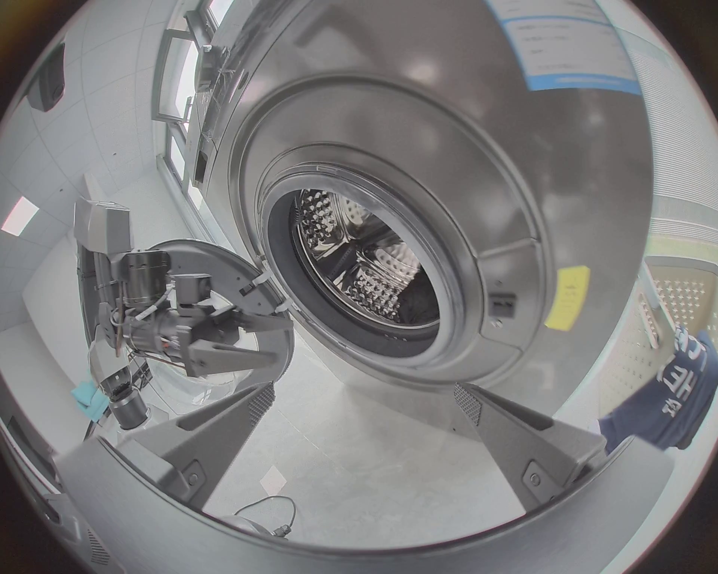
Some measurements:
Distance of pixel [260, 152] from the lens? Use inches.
7
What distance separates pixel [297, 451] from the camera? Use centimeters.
49
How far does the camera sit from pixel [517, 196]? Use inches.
3
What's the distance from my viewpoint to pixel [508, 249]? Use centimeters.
11
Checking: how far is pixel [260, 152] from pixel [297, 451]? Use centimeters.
76
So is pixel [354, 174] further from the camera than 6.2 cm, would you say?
yes
